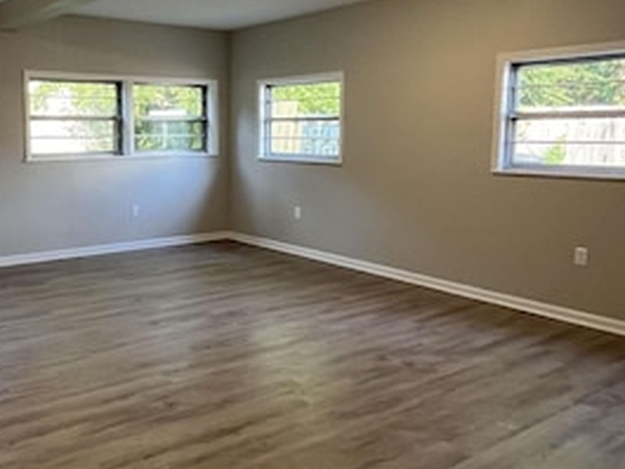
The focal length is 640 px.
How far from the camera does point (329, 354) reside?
4.10 meters

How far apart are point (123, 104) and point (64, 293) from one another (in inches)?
96.5

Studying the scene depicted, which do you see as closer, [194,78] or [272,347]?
[272,347]

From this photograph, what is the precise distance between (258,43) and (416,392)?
4747mm

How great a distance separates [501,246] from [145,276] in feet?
9.71

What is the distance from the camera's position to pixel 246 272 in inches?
242

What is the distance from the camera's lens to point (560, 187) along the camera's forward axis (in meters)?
5.14

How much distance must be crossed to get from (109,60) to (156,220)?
73.8 inches

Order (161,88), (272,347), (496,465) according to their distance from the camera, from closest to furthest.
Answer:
(496,465)
(272,347)
(161,88)

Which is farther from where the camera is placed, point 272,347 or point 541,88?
point 541,88

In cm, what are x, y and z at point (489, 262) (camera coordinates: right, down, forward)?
(128, 20, 556)

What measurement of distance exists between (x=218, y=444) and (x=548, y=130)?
11.8 feet

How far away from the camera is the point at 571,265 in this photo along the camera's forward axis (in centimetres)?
514

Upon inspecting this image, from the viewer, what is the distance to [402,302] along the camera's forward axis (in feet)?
17.7

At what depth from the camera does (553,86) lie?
5.19 m

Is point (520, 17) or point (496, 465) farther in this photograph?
point (520, 17)

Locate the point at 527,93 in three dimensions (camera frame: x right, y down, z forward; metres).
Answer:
(1.52, -1.10, 5.33)

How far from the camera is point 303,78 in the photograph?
674cm

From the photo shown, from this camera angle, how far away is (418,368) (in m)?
3.98

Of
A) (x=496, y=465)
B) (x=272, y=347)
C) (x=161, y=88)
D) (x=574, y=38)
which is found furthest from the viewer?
(x=161, y=88)

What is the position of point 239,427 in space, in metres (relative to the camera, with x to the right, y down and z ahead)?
(-0.37, 0.89, 3.04)

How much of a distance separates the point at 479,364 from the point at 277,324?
1301 millimetres

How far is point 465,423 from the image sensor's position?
11.0ft
